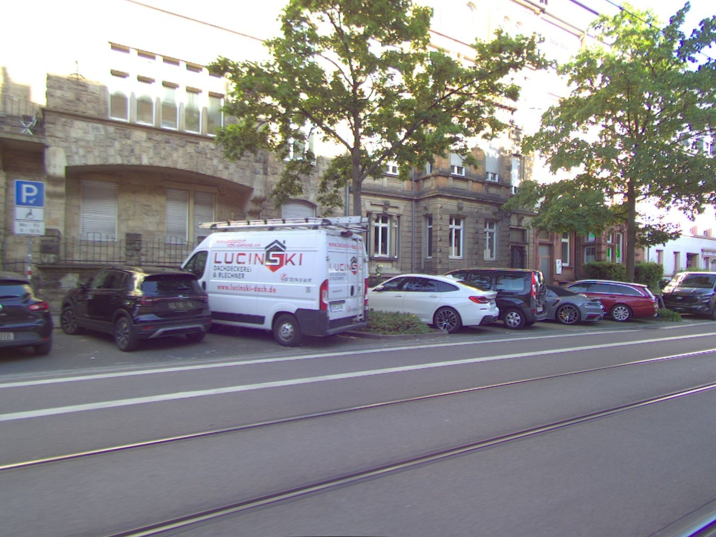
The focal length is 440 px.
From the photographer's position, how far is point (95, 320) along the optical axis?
8738 millimetres

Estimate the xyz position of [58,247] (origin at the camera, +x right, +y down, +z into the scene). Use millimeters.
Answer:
(-9462, -640, 13562)

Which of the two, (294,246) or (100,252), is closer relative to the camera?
(294,246)

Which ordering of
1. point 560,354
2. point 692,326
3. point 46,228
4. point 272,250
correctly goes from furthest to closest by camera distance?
point 692,326 → point 46,228 → point 272,250 → point 560,354

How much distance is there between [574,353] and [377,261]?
36.1 feet

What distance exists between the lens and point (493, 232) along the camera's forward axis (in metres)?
23.3

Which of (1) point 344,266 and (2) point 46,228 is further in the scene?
(2) point 46,228

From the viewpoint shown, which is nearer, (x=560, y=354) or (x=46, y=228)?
(x=560, y=354)

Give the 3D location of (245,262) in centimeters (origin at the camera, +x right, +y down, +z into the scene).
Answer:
(-252, -12, 973)

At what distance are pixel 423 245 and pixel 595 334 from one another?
1051 centimetres

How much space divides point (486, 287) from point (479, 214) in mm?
10687

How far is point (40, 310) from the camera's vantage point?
7.40 m

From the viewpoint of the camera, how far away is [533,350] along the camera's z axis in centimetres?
908

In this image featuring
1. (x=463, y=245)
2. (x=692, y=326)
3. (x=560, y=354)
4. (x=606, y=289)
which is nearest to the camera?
(x=560, y=354)

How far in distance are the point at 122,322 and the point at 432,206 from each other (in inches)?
612

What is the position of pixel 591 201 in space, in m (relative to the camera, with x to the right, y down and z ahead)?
(8.60, -2.37, 16.59)

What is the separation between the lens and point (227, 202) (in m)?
16.9

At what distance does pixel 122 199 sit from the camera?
14.9 m

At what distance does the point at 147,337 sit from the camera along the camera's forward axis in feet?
30.6

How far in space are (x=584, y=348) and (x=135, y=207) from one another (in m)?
14.3

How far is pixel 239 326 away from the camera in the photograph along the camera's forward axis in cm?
1108

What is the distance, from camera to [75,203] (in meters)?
14.2

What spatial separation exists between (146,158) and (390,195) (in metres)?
11.0
